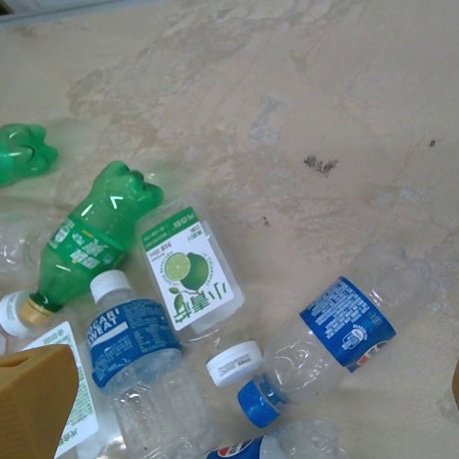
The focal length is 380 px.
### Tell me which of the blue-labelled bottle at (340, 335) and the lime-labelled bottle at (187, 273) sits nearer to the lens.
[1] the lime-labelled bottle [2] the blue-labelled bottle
[2]

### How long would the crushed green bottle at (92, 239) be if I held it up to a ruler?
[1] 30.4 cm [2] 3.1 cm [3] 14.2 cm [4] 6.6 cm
[3]

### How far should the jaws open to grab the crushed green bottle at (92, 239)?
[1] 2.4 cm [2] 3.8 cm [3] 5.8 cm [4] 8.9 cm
[3]

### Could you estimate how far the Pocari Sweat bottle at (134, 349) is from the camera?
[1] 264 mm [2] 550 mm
[1]

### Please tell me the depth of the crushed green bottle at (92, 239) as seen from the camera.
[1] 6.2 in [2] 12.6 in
[2]

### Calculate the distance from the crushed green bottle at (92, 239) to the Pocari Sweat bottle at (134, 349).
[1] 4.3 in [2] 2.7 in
[1]

